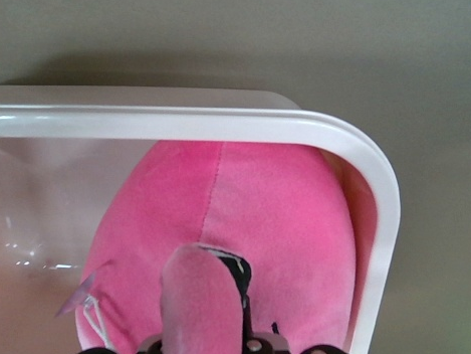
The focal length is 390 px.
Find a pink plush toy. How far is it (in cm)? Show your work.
Position in the image: (266, 202)
Edge pixels: (84, 273), (354, 282)
Size in pixels = √((354 - 84)² + (282 - 273)²) = 270 px
Physical size ≈ 12.8 cm
Depth = focal length · physical size / size in pixels = 390 · 12.8 / 270 = 18.5 cm
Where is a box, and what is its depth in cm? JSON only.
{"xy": [25, 164], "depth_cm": 33.0}
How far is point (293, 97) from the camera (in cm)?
30.8
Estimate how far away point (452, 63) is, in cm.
30.0
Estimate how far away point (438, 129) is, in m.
0.323
